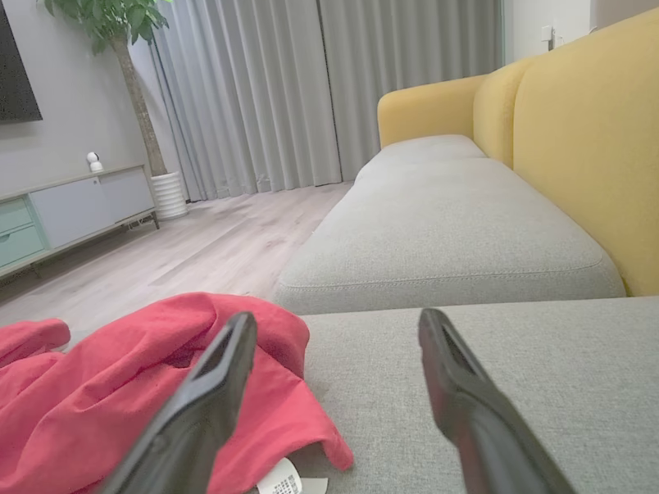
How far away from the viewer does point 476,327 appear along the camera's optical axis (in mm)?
380

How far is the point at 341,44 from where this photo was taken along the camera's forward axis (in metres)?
3.61

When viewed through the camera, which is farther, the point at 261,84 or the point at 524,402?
the point at 261,84

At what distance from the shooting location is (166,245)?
2.64m

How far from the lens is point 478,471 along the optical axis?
66 millimetres

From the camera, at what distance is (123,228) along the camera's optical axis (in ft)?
11.04

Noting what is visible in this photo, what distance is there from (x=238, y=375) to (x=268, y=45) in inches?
160.77

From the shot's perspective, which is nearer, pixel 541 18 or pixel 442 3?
pixel 541 18

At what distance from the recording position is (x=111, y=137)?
336.5 centimetres

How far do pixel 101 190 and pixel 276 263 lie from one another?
1.54 meters

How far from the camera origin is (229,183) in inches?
165.80

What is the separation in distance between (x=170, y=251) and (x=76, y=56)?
180.2 centimetres

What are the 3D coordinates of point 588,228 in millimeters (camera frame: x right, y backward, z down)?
(478, -747, -33)

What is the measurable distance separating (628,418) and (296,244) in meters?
1.93

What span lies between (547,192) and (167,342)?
104.6 centimetres

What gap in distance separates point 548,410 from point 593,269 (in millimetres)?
417

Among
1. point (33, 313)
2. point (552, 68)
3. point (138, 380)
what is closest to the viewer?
point (138, 380)

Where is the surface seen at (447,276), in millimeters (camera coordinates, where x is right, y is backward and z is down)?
(180, -616, 45)

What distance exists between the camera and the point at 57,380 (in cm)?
28.5

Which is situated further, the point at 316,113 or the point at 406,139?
the point at 316,113

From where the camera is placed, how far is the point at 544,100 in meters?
1.08

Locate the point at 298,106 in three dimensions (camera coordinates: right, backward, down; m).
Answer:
(-0.279, -3.829, -1.272)

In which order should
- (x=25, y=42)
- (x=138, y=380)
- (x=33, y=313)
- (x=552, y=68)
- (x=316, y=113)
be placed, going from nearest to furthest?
(x=138, y=380) → (x=552, y=68) → (x=33, y=313) → (x=25, y=42) → (x=316, y=113)
